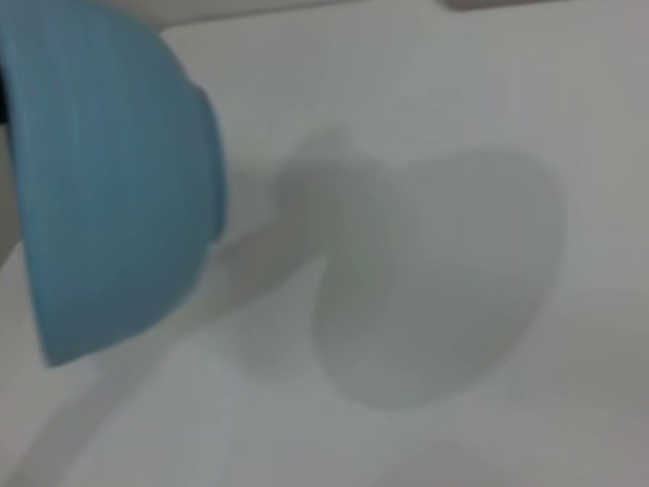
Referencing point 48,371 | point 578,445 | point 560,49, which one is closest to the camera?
point 578,445

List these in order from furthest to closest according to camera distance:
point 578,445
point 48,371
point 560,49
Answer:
point 48,371, point 560,49, point 578,445

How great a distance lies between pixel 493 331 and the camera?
0.362 m

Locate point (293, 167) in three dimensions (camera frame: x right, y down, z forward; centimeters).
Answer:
(-2.1, -5.1, 54.1)

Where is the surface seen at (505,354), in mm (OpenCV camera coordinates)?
(79, 49, 352)

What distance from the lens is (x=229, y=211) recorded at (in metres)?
0.564

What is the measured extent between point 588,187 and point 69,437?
0.368m

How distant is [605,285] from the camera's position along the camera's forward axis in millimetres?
339

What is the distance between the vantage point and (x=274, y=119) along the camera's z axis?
591 mm

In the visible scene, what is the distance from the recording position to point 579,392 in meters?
0.320

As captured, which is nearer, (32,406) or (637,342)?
(637,342)

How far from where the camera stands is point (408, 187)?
1.487ft

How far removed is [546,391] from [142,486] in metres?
0.247

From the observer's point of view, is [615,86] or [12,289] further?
[12,289]

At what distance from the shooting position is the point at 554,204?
0.381 meters

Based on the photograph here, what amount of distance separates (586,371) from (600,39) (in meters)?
0.189

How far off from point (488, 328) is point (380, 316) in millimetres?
66

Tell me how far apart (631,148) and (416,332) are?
13.0 centimetres

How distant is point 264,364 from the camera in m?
0.450

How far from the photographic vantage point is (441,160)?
449 millimetres

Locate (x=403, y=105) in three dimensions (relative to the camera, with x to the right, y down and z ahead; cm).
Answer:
(4.9, -8.6, 49.9)

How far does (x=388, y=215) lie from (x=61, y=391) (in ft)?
0.930
